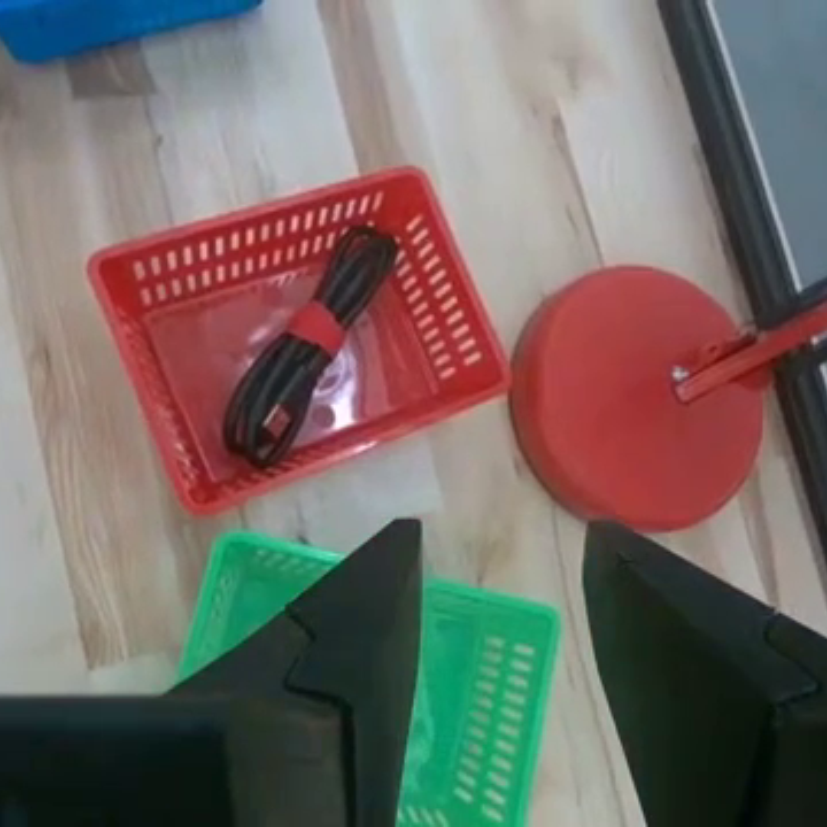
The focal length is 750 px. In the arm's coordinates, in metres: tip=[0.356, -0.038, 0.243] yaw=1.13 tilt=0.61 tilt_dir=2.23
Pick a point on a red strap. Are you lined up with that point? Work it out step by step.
Red strap: at (318, 329)
Going straight down, the gripper lands at: (306, 546)
Offset right in the picture ≈ 0.005 m
Offset up in the picture ≈ 0.099 m
Picture right, in the arm's axes = (cos(yaw), sin(yaw)) = (cos(1.13), sin(1.13)) = (0.427, 0.904)
Picture up, in the arm's axes = (-sin(yaw), cos(yaw)) = (-0.904, 0.427)
Move = offset right · picture right + offset up · picture up = 0.005 · (0.427, 0.904) + 0.099 · (-0.904, 0.427) = (-0.087, 0.047) m
Goal = tip + move = (0.356, -0.038) + (-0.087, 0.047) = (0.269, 0.009) m
Length of the move = √((-0.087)² + 0.047²) = 0.099 m
Lined up (within 0.02 m)? 0.099 ≥ 0.02, so no
